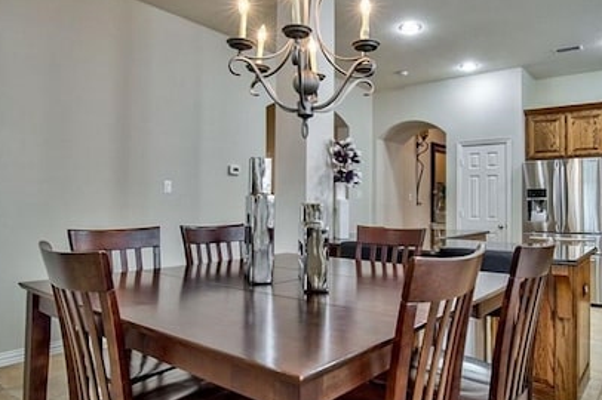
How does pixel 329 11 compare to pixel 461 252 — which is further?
pixel 329 11

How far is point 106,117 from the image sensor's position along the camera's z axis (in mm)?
3622

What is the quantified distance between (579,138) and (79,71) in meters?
5.05

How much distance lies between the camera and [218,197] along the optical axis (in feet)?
14.3

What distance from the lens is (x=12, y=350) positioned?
3246 mm

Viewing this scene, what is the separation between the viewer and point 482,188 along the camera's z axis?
18.2ft

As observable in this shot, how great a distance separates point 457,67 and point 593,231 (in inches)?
96.5

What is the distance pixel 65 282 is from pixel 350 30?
3713 mm

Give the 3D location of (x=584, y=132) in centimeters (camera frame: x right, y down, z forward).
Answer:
(328, -78, 486)

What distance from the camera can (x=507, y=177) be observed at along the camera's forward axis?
528 centimetres

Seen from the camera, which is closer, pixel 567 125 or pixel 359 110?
pixel 567 125

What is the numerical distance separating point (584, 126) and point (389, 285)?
4498 millimetres

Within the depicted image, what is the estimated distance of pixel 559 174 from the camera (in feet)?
15.8

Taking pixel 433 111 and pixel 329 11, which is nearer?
pixel 329 11

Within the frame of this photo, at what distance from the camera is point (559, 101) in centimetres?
549

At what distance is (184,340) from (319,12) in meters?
2.79

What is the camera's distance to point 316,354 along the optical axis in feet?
3.07

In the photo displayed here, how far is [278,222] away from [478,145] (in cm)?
334

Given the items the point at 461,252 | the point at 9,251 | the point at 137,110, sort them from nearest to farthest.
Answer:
the point at 461,252
the point at 9,251
the point at 137,110

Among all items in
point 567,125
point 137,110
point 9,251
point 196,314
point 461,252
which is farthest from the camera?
point 567,125

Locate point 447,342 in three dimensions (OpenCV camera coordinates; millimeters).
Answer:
(377, 365, 1127)

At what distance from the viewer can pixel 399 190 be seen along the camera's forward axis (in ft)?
23.5

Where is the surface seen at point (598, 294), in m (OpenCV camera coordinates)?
(3.22, 1.02, 4.59)
